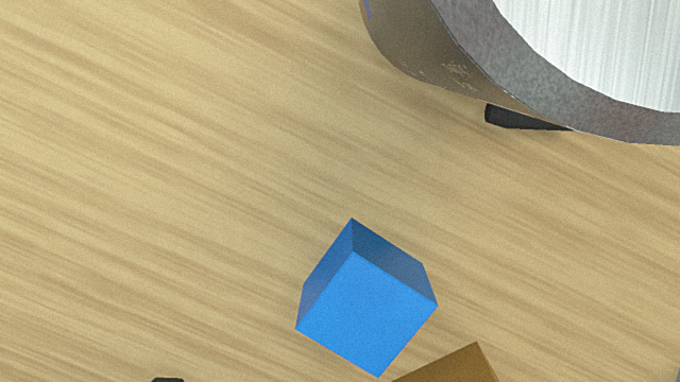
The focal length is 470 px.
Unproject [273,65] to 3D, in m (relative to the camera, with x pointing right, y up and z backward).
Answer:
(-0.023, 0.045, -0.165)

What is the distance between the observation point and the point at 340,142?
0.173 metres

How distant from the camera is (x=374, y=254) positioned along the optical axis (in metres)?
0.159

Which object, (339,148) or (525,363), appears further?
(525,363)

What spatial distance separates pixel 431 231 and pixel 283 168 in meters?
0.062

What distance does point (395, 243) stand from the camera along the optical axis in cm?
18.3

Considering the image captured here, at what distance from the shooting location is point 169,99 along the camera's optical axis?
16.9 cm

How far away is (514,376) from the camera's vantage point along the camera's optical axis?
0.655ft

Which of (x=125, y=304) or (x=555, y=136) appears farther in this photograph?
(x=125, y=304)

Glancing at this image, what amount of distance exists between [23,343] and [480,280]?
193 mm

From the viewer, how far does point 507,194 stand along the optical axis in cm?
17.7

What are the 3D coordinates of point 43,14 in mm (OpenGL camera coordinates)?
(-103, 61, -161)

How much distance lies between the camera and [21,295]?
0.191 meters

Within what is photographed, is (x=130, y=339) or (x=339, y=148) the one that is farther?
(x=130, y=339)

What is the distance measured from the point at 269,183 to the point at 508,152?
90 millimetres

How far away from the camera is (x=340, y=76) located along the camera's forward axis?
0.166 metres

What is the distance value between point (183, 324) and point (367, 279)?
0.090 meters
